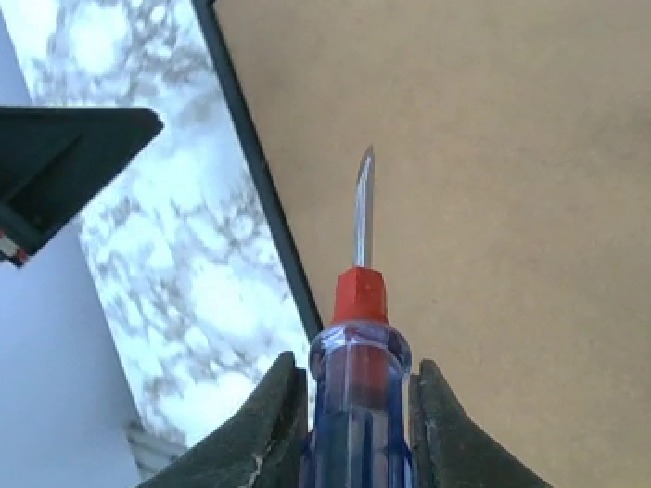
(1) Measure how far the spot at (622, 271) and the spot at (581, 45) are from each other. Answer in millimeters. Number only.
Solution: 77
(2) If I'm looking through this camera, how far away is the spot at (217, 255)? Answer in millimeters. Number only.
Solution: 517
(3) Quick one: depth of the spot at (622, 271)? Answer in millimeters. Number only.
Solution: 242
(4) How far into the scene is the spot at (481, 464), counting from the camera? Answer in millimeters. Number only.
Solution: 89
